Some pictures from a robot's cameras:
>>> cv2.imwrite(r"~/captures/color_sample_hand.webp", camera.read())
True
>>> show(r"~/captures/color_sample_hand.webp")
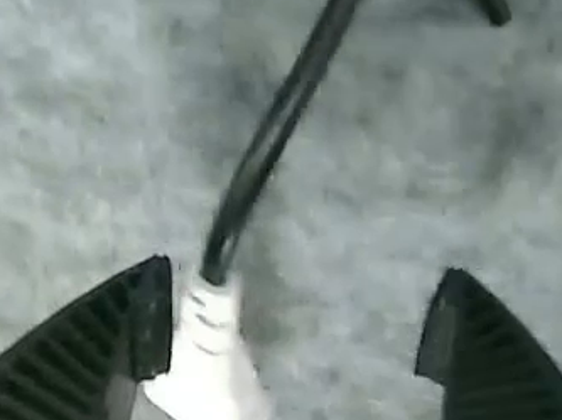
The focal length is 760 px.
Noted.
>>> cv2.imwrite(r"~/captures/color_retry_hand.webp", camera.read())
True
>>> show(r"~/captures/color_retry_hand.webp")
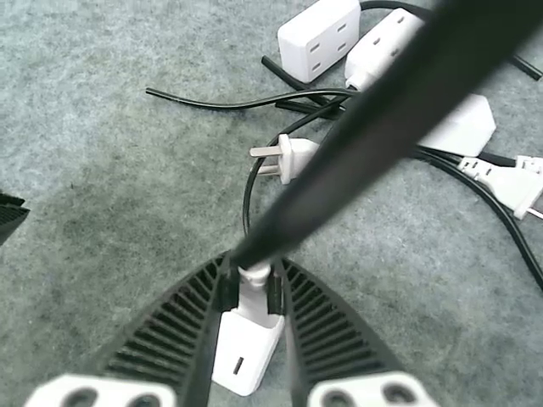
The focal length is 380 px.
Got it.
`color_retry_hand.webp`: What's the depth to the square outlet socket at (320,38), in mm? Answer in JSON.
{"result_mm": 205}

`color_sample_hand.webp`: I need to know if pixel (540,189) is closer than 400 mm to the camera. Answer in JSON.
{"result": true}

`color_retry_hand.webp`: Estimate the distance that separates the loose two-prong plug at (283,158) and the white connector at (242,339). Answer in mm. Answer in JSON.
{"result_mm": 89}

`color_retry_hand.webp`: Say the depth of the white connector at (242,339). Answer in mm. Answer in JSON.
{"result_mm": 152}

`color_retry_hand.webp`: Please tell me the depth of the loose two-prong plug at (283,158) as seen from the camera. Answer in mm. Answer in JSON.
{"result_mm": 193}

